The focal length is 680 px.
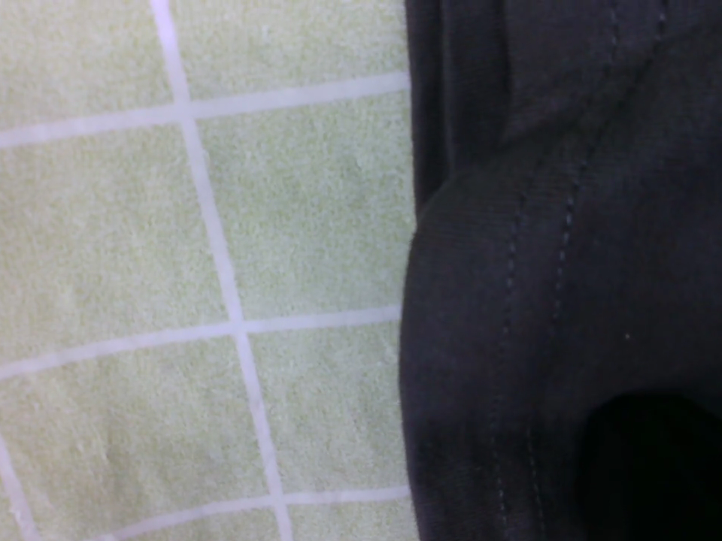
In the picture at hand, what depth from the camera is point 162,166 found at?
11.4 cm

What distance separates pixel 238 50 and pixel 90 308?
0.177 ft

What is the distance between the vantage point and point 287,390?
5.07 inches

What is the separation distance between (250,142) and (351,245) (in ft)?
0.079

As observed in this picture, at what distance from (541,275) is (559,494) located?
1.54 inches

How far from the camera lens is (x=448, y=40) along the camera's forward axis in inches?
4.12

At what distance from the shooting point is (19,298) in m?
0.125

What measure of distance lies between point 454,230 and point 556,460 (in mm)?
43

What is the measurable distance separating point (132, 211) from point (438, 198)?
5.2 cm

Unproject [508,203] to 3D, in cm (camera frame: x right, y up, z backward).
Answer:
(2.2, 1.0, -10.3)

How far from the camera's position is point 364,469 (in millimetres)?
134

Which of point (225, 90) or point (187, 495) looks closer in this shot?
point (225, 90)

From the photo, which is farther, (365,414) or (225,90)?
(365,414)

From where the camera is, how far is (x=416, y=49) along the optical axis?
0.342 feet

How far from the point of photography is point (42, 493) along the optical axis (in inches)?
5.55

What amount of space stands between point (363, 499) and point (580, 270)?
6.6cm

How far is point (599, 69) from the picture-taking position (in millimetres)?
104

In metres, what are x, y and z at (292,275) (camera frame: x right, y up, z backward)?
(-0.012, -0.001, -0.120)

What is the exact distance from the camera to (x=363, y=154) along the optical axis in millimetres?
111

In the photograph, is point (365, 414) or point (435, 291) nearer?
point (435, 291)

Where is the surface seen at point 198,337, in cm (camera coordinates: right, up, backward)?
(-3.0, -1.2, -12.6)
